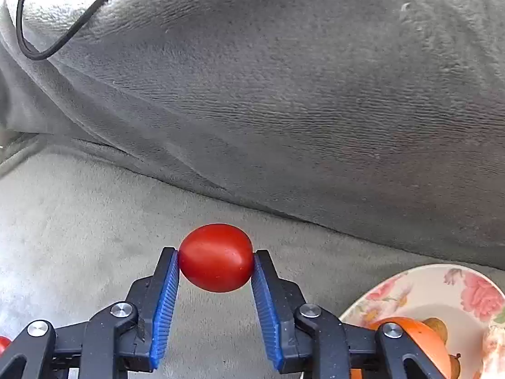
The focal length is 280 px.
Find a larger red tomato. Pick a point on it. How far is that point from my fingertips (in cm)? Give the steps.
Where the fingertips would meet: pixel (214, 263), depth ≈ 12.9 cm
Larger red tomato: pixel (216, 253), depth ≈ 11.0 cm
Ahead = object depth - fingertip depth = 11.0 - 12.9 = -1.9 cm
Right of the fingertips ≈ 0.1 cm
Down from the fingertips ≈ -1.0 cm
Distance = √(ahead² + right² + down²) = √((-1.9)² + 0.1² + (-1.0)²) = 2.1 cm
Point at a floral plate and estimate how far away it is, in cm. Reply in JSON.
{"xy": [411, 294], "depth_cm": 13.3}
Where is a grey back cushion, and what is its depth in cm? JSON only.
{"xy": [375, 82], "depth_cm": 7.8}
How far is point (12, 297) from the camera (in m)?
0.209
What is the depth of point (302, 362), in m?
0.063
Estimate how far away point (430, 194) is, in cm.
11.9
